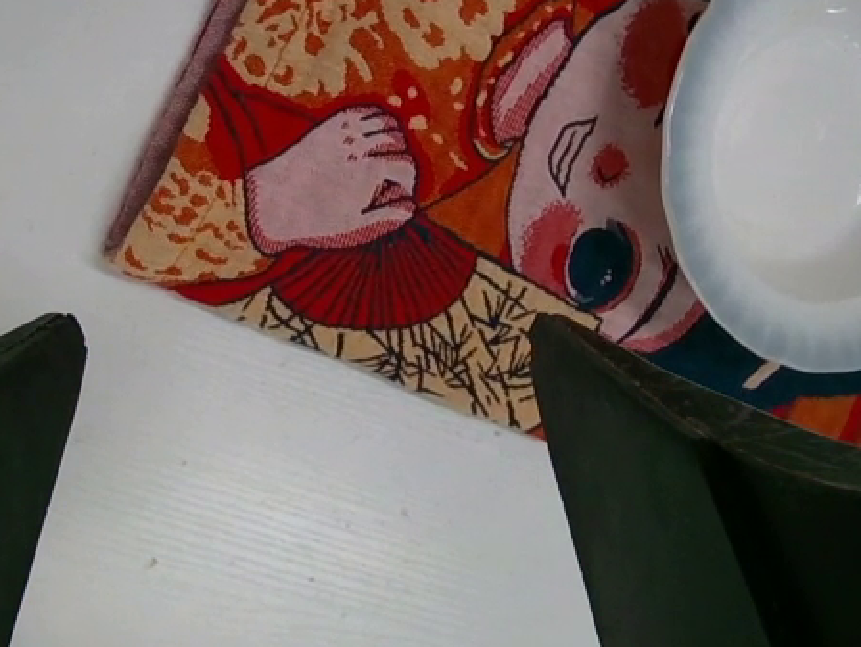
[request] Horizontal alignment with the plate located at x=802, y=116 requires moving which way, left or right?
[reply] Right
[request] Along the gripper's forward direction, how far do the fingertips have left to the plate located at x=802, y=116, in centimetres?
[reply] 19.4cm
[request] Relative to where the hand is now, is the placemat located at x=401, y=160 left or right?
[reply] Right
[request] How far forward of the tool tip is the placemat located at x=401, y=160, along the tool axis, in centimetres?
[reply] 14.2cm
